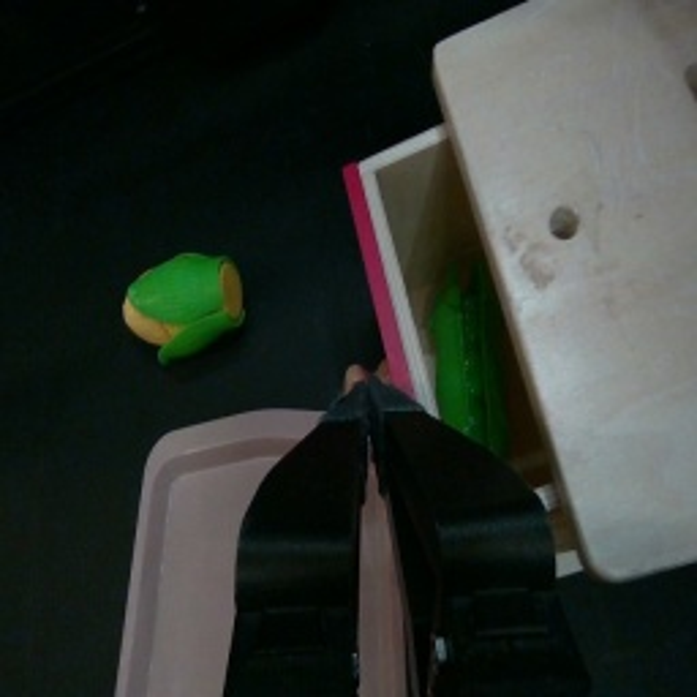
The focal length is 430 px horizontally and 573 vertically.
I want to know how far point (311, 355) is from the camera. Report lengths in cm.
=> Depth: 26.2 cm.
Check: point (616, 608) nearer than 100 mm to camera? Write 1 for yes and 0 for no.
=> 0
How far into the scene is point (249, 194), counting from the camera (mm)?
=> Maybe 313 mm.
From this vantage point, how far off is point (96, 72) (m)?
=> Roughly 0.383 m from the viewpoint.
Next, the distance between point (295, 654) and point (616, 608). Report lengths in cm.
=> approx 18.6 cm
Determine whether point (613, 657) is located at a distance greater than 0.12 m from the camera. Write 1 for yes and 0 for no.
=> 1
